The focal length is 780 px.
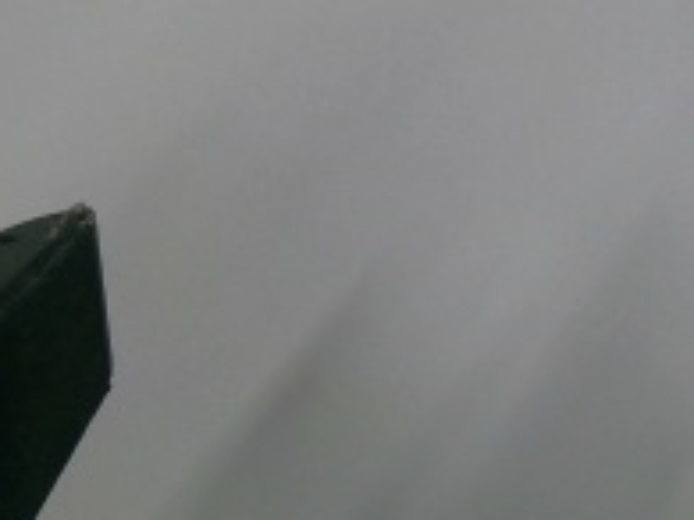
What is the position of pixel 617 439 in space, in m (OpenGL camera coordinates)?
(0.041, -0.027, -0.118)

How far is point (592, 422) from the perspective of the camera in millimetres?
120

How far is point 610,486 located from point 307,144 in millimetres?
81

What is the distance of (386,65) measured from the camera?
0.155 metres

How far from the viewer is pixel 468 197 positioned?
139mm

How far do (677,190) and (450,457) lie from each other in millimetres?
60

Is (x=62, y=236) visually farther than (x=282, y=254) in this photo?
No

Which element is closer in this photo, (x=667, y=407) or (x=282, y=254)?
(x=667, y=407)

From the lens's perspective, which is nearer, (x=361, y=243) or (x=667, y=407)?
(x=667, y=407)

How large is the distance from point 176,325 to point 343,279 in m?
0.032

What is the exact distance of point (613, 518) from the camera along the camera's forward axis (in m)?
0.114

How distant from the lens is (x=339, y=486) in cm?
12.5

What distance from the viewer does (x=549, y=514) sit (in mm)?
117

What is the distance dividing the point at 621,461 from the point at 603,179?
0.156 ft

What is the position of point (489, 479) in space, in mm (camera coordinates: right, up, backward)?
(22, -33, -121)

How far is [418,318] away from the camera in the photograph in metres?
0.133

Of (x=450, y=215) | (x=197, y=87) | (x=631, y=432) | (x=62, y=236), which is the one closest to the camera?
(x=62, y=236)

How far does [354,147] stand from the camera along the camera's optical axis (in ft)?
0.488

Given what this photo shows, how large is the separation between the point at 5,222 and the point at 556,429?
0.380ft

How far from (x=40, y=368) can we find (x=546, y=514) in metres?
0.075

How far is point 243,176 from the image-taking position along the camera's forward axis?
0.499 ft

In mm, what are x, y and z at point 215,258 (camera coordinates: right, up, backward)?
(-25, 1, -147)

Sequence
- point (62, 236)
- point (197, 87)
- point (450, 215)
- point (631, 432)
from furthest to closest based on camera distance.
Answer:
point (197, 87)
point (450, 215)
point (631, 432)
point (62, 236)
